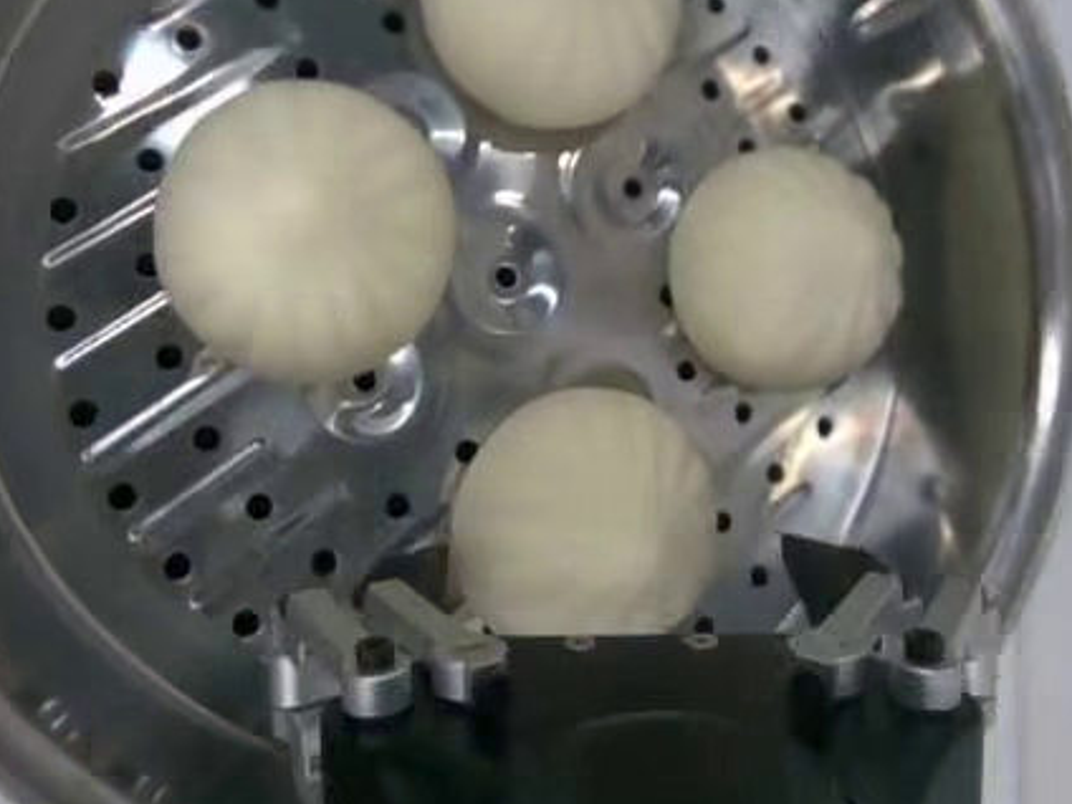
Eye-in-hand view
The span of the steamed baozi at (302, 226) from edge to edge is 2.7 inches.
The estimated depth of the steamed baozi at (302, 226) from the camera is 7.5 inches.
